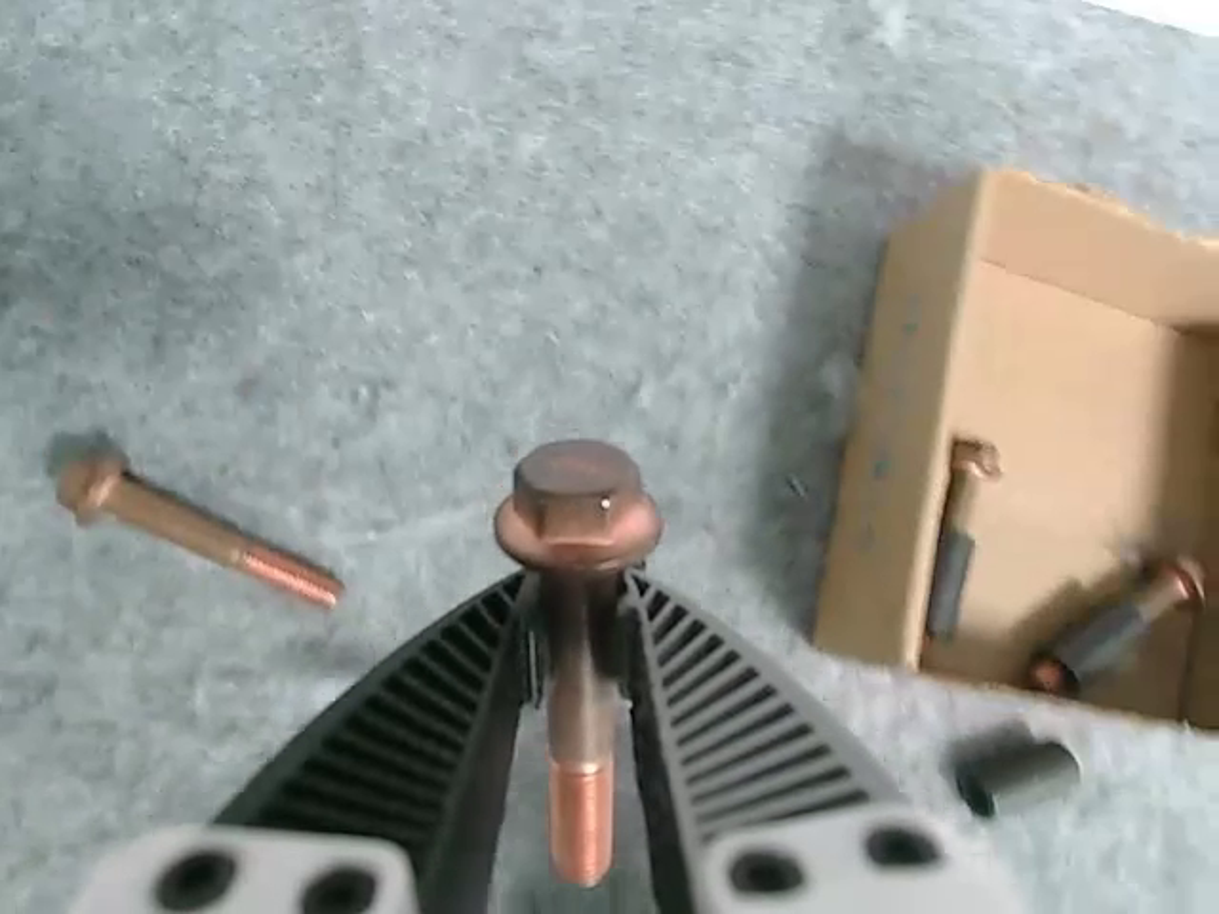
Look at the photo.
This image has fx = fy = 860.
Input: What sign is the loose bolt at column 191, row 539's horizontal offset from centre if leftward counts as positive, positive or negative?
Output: positive
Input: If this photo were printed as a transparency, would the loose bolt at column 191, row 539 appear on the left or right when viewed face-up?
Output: left
